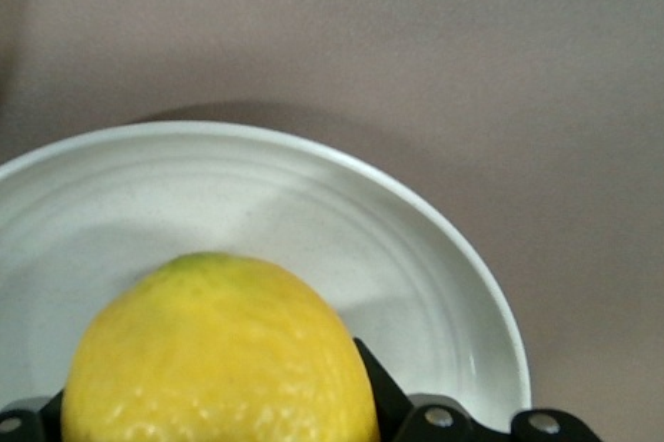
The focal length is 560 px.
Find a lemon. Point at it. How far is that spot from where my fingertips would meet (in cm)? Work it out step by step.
Where the fingertips would meet: at (240, 352), depth ≈ 16.4 cm
Lemon: at (219, 379), depth ≈ 10.5 cm
Forward = object depth - fingertip depth = 10.5 - 16.4 = -5.9 cm
Right of the fingertips ≈ 0.0 cm
Down from the fingertips ≈ -1.6 cm
Straight-line distance = √(forward² + right² + down²) = √((-5.9)² + 0.0² + (-1.6)²) = 6.1 cm
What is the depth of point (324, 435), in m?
0.10
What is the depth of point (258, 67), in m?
0.16
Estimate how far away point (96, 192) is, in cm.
16.1
